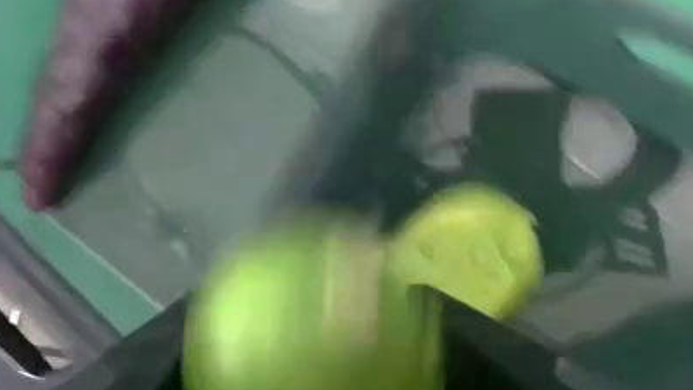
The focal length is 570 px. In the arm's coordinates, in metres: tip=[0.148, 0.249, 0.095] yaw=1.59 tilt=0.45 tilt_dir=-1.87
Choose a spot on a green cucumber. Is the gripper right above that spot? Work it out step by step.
Green cucumber: pixel (317, 366)
Where the gripper would land: (326, 306)
Gap right in the image ≈ 0.010 m
Gap up in the image ≈ 0.005 m (as if seen from straight overhead; perspective puts the point's pixel below the landing spot)
Image right, in the arm's axes = (cos(yaw), sin(yaw)) = (cos(1.59), sin(1.59)) = (-0.019, 1.000)
Image up, in the arm's axes = (-sin(yaw), cos(yaw)) = (-1.000, -0.019)
Move = gap right × image right + gap up × image up = 0.010 × (-0.019, 1.000) + 0.005 × (-1.000, -0.019) = (-0.005, 0.010) m
Goal = tip + move = (0.148, 0.249) + (-0.005, 0.010) = (0.143, 0.259) m
Distance to move = √((-0.005)² + 0.010²) = 0.011 m
Lined up (within 0.02 m)? 0.011 < 0.02, so yes
